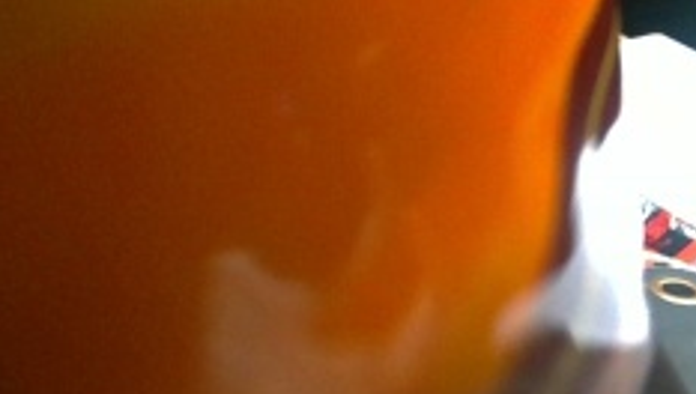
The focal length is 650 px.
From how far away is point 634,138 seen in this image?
0.451m

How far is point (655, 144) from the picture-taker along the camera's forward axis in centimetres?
44.8

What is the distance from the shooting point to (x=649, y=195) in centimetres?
39.6

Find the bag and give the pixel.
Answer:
[204,186]

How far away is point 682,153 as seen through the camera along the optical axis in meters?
0.444
